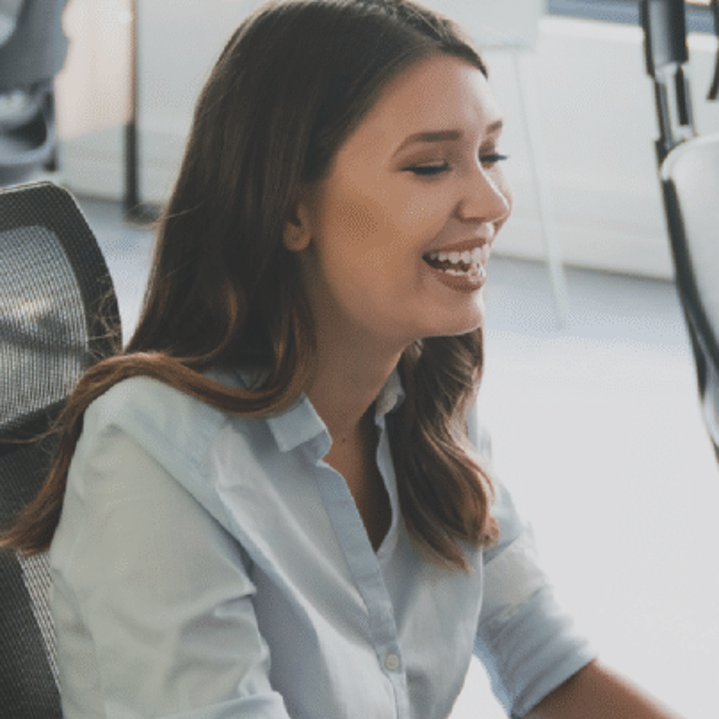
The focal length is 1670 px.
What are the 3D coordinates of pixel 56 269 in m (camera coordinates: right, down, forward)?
(-0.22, -0.07, 1.23)

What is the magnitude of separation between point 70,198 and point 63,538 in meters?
0.30

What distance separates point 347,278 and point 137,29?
4.06 meters

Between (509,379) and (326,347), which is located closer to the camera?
(326,347)

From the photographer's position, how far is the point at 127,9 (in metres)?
4.79

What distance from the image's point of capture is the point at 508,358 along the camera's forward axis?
4014 millimetres

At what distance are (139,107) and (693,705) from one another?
3.12m

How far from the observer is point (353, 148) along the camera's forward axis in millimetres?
1081

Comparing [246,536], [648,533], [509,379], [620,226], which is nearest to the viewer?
[246,536]

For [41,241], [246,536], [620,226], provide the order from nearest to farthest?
1. [246,536]
2. [41,241]
3. [620,226]

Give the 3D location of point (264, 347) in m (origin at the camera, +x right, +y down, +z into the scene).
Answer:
(-0.06, -0.01, 1.13)

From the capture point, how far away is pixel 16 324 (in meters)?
1.18

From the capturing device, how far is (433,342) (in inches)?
50.6

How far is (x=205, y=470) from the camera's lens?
3.37ft

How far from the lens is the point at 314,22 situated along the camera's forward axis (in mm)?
1088

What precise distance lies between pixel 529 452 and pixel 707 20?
1522mm

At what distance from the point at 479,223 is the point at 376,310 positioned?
0.09 meters

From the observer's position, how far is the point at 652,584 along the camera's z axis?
2976mm

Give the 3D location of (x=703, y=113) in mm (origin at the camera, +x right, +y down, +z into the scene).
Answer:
(901, -645, 4414)

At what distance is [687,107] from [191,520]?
3.77ft

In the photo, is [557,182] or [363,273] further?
[557,182]

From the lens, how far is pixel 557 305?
4247 millimetres

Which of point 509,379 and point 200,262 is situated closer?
point 200,262
